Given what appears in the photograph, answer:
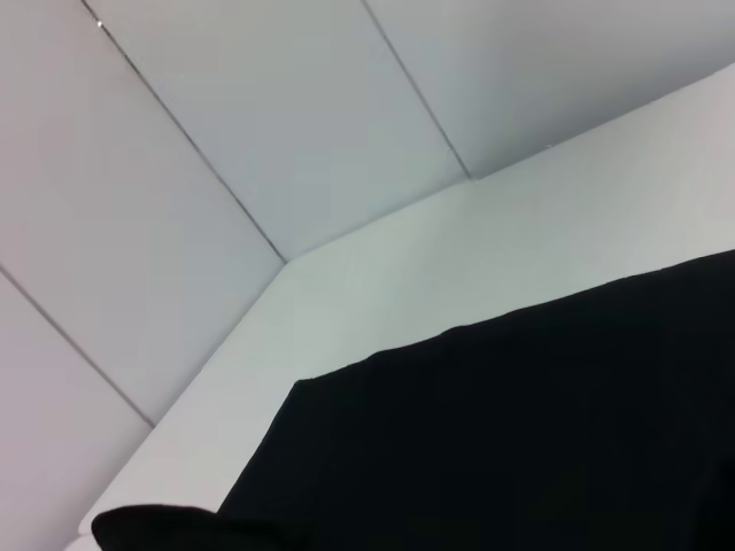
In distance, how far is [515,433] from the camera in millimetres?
503

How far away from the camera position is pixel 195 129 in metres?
1.119

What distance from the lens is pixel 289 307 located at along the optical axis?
3.421ft

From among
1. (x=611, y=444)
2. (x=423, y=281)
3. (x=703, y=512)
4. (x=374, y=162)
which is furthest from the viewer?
(x=374, y=162)

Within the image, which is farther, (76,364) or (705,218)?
(76,364)

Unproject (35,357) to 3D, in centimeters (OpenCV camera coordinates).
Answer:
(-43.0, 10.2, 89.0)

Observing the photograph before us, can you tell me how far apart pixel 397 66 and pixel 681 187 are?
443mm

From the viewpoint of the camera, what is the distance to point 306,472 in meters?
0.634

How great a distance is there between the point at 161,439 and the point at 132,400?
88mm

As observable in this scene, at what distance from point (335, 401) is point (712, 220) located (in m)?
0.384

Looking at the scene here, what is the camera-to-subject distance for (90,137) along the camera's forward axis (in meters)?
1.001

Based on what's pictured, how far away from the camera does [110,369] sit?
0.963 meters

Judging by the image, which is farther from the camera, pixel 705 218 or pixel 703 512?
pixel 705 218

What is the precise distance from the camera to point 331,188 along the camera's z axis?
1110 mm

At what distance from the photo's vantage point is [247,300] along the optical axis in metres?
1.165

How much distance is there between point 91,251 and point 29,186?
0.115 meters

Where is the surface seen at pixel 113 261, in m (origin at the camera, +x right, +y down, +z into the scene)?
(-0.371, -0.023, 0.994)

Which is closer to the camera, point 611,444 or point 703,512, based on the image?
point 703,512

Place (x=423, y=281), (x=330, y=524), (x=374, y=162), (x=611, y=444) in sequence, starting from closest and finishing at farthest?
(x=611, y=444)
(x=330, y=524)
(x=423, y=281)
(x=374, y=162)

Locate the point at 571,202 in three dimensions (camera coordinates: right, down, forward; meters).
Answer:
(0.214, -0.081, 0.759)

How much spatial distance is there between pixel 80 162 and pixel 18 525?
48.1 cm

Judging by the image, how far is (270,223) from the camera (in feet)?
3.932

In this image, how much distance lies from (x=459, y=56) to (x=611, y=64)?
0.189 m
